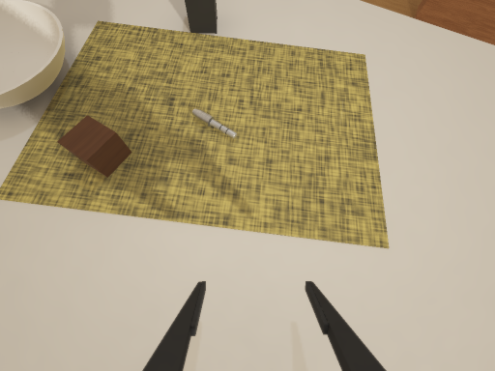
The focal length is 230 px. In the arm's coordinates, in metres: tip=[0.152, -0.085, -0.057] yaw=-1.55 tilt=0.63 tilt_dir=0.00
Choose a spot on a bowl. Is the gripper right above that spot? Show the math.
Bowl: pixel (28, 50)
Where the gripper would land, going straight down: (251, 283)
Gap right in the picture ≈ -0.249 m
Gap up in the picture ≈ 0.240 m
Picture right, in the arm's axes = (cos(yaw), sin(yaw)) = (cos(-1.55), sin(-1.55)) = (0.021, -1.000)
Picture up, in the arm's axes = (-sin(yaw), cos(yaw)) = (1.000, 0.021)
Move = gap right × picture right + gap up × picture up = -0.249 × (0.021, -1.000) + 0.240 × (1.000, 0.021) = (0.235, 0.254) m
New position = tip + move = (0.152, -0.085) + (0.235, 0.254) = (0.387, 0.169) m
Distance to move = √(0.235² + 0.254²) = 0.346 m
Lined up (within 0.02 m)? 0.346 ≥ 0.02, so no
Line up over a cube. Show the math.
Cube: pixel (96, 146)
Where the gripper would land, going straight down: (251, 283)
Gap right in the picture ≈ -0.126 m
Gap up in the picture ≈ 0.102 m
Picture right, in the arm's axes = (cos(yaw), sin(yaw)) = (cos(-1.55), sin(-1.55)) = (0.021, -1.000)
Picture up, in the arm's axes = (-sin(yaw), cos(yaw)) = (1.000, 0.021)
Move = gap right × picture right + gap up × picture up = -0.126 × (0.021, -1.000) + 0.102 × (1.000, 0.021) = (0.099, 0.128) m
New position = tip + move = (0.152, -0.085) + (0.099, 0.128) = (0.251, 0.043) m
Distance to move = √(0.099² + 0.128²) = 0.162 m
Lined up already (within 0.02 m)? 0.162 ≥ 0.02, so no
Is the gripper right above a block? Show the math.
Block: pixel (202, 15)
Where the gripper would land, going straight down: (251, 283)
Gap right in the picture ≈ -0.058 m
Gap up in the picture ≈ 0.292 m
Picture right, in the arm's axes = (cos(yaw), sin(yaw)) = (cos(-1.55), sin(-1.55)) = (0.021, -1.000)
Picture up, in the arm's axes = (-sin(yaw), cos(yaw)) = (1.000, 0.021)
Move = gap right × picture right + gap up × picture up = -0.058 × (0.021, -1.000) + 0.292 × (1.000, 0.021) = (0.291, 0.064) m
New position = tip + move = (0.152, -0.085) + (0.291, 0.064) = (0.443, -0.021) m
Distance to move = √(0.291² + 0.064²) = 0.298 m
Lined up (within 0.02 m)? 0.298 ≥ 0.02, so no
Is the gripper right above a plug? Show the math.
Plug: pixel (211, 122)
Where the gripper would land, going straight down: (251, 283)
Gap right in the picture ≈ -0.040 m
Gap up in the picture ≈ 0.147 m
Picture right, in the arm's axes = (cos(yaw), sin(yaw)) = (cos(-1.55), sin(-1.55)) = (0.021, -1.000)
Picture up, in the arm's axes = (-sin(yaw), cos(yaw)) = (1.000, 0.021)
Move = gap right × picture right + gap up × picture up = -0.040 × (0.021, -1.000) + 0.147 × (1.000, 0.021) = (0.146, 0.043) m
New position = tip + move = (0.152, -0.085) + (0.146, 0.043) = (0.298, -0.042) m
Distance to move = √(0.146² + 0.043²) = 0.152 m
Lined up (within 0.02 m)? 0.152 ≥ 0.02, so no
